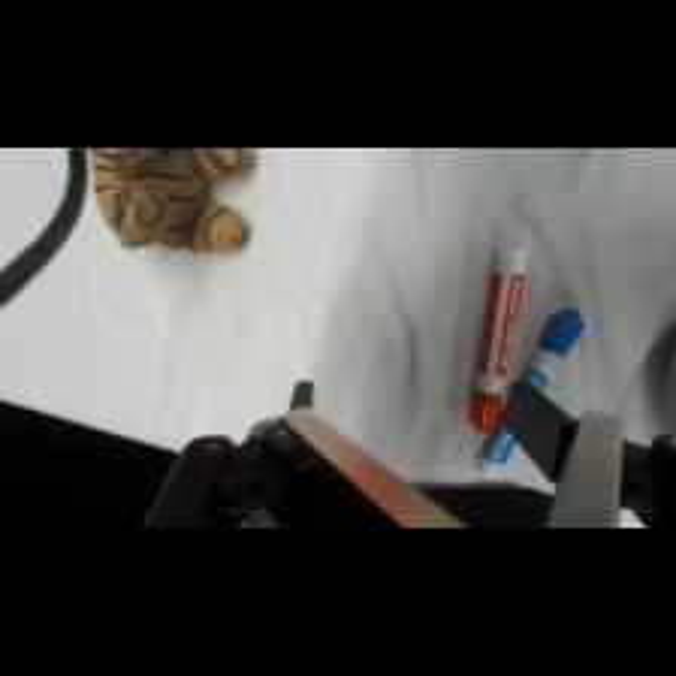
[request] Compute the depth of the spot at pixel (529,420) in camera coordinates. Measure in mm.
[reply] 131
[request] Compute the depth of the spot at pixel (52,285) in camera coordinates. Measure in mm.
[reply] 270
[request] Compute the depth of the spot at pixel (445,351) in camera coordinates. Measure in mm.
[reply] 249
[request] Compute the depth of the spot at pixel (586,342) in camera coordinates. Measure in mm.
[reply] 238
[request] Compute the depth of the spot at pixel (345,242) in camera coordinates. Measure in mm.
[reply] 242
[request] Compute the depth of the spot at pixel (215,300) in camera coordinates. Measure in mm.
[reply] 259
